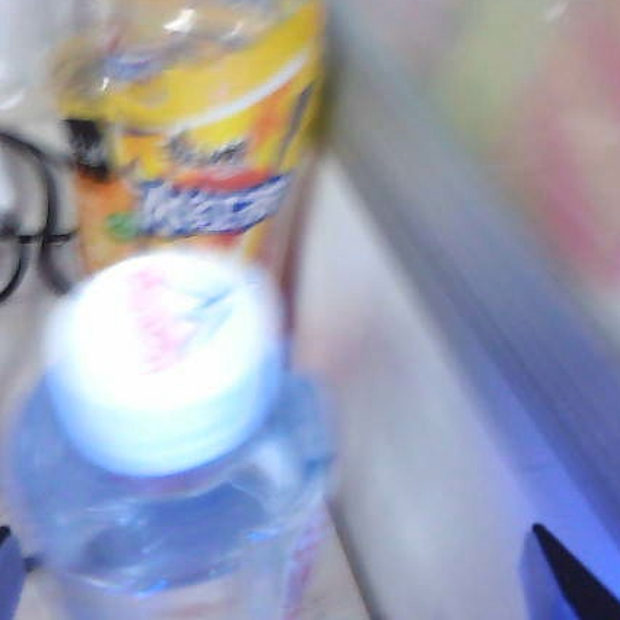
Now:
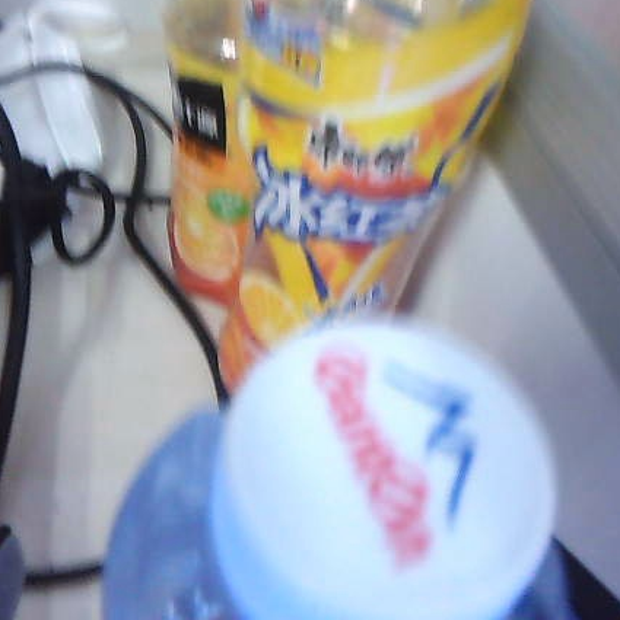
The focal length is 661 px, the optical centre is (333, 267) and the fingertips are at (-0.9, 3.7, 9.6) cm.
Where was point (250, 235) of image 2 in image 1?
[137, 245]
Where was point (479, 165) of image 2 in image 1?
[321, 156]
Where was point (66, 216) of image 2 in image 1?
out of view
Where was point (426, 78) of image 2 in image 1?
[249, 85]
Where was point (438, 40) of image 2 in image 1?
[253, 54]
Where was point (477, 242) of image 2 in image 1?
[332, 226]
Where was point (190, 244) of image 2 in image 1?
[93, 266]
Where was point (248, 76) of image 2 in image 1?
[115, 107]
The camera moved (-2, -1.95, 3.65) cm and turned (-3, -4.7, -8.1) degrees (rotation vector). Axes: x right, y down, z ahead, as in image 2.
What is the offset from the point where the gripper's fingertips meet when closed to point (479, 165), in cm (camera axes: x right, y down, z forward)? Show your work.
In image 1: (321, 156)
Lens distortion: small
With the camera's turn undone = (321, 156) rotated by (3, 4.7, 8.1) degrees = (394, 123)
Shift in x = 394 - 479 = -85 px
Pixels from centre = 394 - 333 = 61 px
Depth = (focal length * move right - pixels from centre * move ahead) / shift = (661 * (-2) - 61 * 3.65) / (-85) = (-1322 - 222.65) / (-85) = -1544.65 / (-85) = 18.2 cm
Right of the camera = (x - centre x) * depth / focal length = (479 - 333) * 18.2 / 661 = 4.0 cm
Down from the camera = (y - centre y) * depth / focal length = (165 - 267) * 18.2 / 661 = -2.8 cm
Offset = (right, down, depth) - fingertips = (4.0, -2.8, 18.2) - (-0.9, 3.7, 9.6) = (4.9, -6.5, 8.6) cm
Between the fingers? no
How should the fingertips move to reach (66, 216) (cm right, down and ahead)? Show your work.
In image 1: out of view, so can't triangulate
Depth: about 30.2 cm
Right of the camera = (x - centre x) * depth / focal length = (66 - 333) * 30.2 / 661 = -12.2 cm
Down from the camera = (y - centre y) * depth / focal length = (216 - 267) * 30.2 / 661 = -2.3 cm
Offset = (right, down, depth) - fingertips = (-12.2, -2.3, 30.2) - (-0.9, 3.7, 9.6) = (-11.3, -6.0, 20.6) cm
Between the fingers? no
